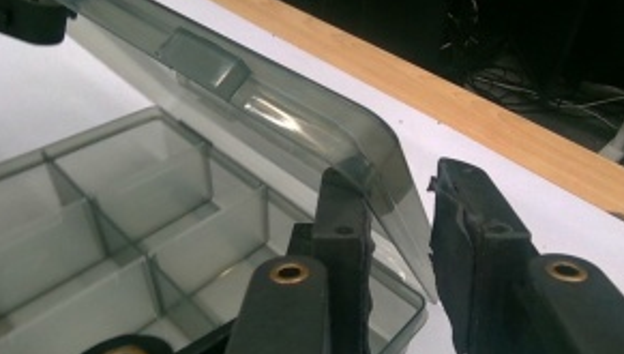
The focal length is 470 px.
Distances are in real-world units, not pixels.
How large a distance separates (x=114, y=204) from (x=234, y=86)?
0.152 meters

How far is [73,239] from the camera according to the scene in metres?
0.231

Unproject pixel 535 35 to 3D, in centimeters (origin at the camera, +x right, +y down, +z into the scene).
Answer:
(81.2, -51.6, 160.8)

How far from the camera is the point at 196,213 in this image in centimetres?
27.6

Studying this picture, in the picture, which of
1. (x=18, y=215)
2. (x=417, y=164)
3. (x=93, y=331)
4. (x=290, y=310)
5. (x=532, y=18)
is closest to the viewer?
(x=290, y=310)

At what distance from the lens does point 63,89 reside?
37.3 centimetres

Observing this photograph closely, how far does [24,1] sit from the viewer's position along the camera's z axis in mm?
198

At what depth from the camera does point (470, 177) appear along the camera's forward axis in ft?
0.307

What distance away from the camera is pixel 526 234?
71 mm

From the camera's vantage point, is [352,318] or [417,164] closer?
[352,318]

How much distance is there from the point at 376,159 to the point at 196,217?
0.201 metres

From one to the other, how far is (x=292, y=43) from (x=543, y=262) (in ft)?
1.523

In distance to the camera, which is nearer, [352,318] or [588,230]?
[352,318]

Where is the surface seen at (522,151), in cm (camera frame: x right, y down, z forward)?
(17.6, -2.1, 37.2)

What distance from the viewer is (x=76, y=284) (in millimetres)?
238

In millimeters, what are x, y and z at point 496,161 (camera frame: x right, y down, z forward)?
(133, -11, 324)

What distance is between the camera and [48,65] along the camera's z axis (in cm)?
39.9

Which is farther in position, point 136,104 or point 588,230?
point 136,104

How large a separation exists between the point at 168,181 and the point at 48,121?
144mm

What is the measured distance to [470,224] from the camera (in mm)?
77

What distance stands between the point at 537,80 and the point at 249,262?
164.6 centimetres

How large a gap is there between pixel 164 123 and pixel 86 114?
0.096m

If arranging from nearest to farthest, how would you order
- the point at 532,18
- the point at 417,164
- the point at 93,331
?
the point at 93,331 → the point at 417,164 → the point at 532,18
